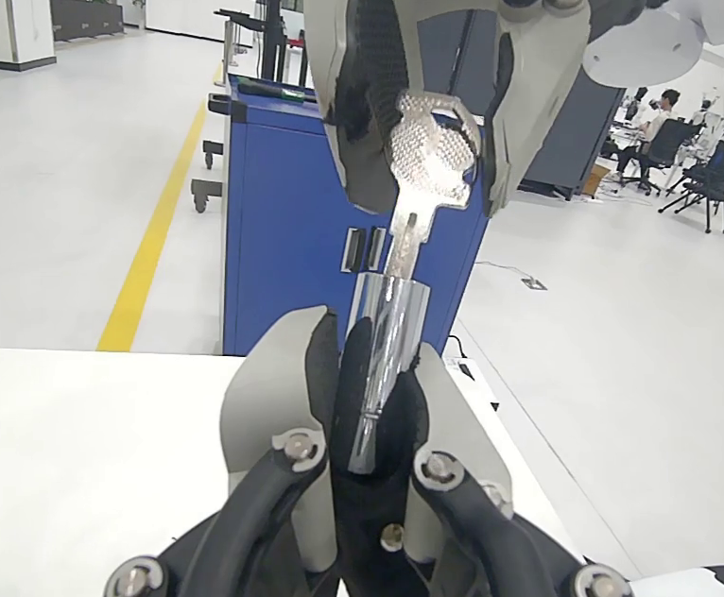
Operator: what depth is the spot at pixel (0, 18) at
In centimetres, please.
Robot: It's 456.8 cm away.
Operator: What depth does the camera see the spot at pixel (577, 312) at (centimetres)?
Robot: 246.1 cm from the camera.
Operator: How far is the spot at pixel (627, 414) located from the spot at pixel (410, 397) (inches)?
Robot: approx 78.4 in
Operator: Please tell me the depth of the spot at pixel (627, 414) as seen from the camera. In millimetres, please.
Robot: I'd estimate 1734 mm.
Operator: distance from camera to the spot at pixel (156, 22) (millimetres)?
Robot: I'd say 6580 mm.
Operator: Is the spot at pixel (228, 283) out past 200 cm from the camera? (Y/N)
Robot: N.
